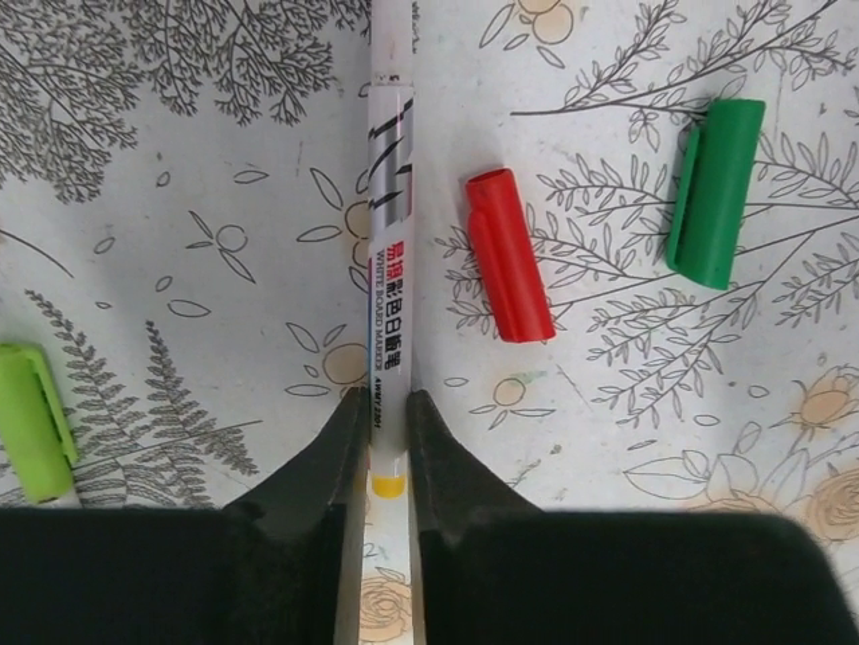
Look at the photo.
If the photo were cut vertically halfway between the small red plastic cap at <497, 227> and the dark green cap at <725, 140>, would the dark green cap at <725, 140> be on the right or left piece?
right
If the gripper drifted off the dark green cap at <725, 140> and ended up over the small red plastic cap at <497, 227>, which way did it drift, right or left?
left
